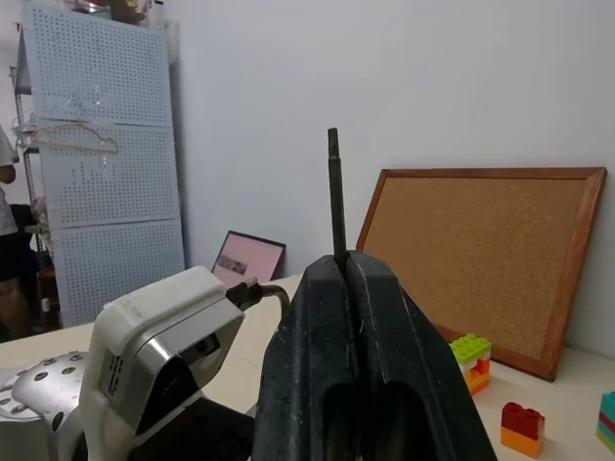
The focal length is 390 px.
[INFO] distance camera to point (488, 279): 58 cm
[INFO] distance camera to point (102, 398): 13 cm
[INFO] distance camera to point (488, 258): 59 cm
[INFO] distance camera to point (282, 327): 7 cm
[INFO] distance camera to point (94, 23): 124 cm
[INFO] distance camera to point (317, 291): 8 cm
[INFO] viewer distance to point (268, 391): 6 cm
